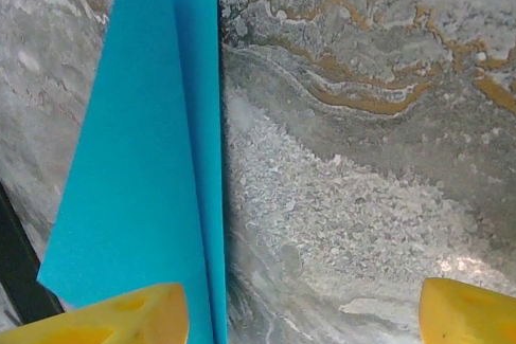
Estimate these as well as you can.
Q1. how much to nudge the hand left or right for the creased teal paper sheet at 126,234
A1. left: 6.2 centimeters

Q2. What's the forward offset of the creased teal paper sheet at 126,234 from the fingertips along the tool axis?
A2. approximately 5.0 centimeters

